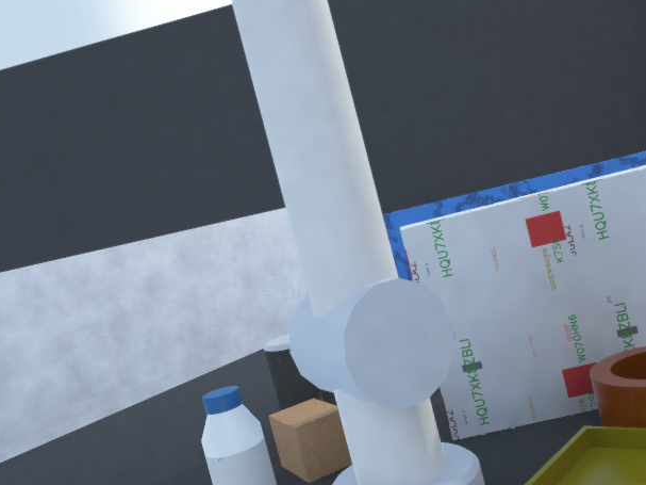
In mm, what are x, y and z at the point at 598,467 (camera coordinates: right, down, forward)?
(198, 161, 486)

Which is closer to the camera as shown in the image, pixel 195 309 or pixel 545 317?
pixel 545 317

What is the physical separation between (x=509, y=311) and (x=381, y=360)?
211 mm

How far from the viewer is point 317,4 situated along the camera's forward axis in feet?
1.489

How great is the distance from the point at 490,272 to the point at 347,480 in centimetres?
22.3

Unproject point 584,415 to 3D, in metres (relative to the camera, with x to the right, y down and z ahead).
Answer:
(0.230, 0.152, 0.597)

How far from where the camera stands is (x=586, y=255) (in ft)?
1.946

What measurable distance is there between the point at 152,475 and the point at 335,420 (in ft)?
0.817

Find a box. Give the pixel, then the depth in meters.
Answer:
[311,439], 0.608 meters

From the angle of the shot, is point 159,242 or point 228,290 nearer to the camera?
point 159,242

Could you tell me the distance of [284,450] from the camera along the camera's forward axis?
0.644 metres

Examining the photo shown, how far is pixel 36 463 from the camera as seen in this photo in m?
0.927

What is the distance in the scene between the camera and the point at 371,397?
0.432m

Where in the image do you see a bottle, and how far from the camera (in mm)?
(236, 450), 528 mm

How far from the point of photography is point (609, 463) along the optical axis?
0.489 meters

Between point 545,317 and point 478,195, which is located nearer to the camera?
point 545,317

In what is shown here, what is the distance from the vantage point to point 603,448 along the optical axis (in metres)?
0.515

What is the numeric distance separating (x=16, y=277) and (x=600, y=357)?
0.839 m

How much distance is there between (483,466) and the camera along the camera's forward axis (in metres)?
0.546
